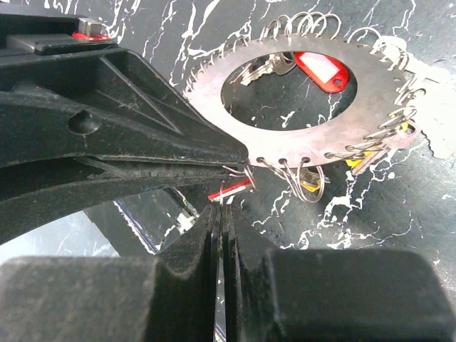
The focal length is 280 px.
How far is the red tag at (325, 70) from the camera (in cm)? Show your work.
Actual size ≈ 4.1 cm
Endpoints: (306, 52), (344, 88)
Size in the image = √((344 − 306)² + (88 − 52)²) = 52 px
Depth = focal length × actual size ÷ size in the image = 280 × 4.1 ÷ 52 = 22.1 cm
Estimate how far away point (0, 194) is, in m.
0.084
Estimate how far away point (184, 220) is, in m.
0.310
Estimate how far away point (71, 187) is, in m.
0.100
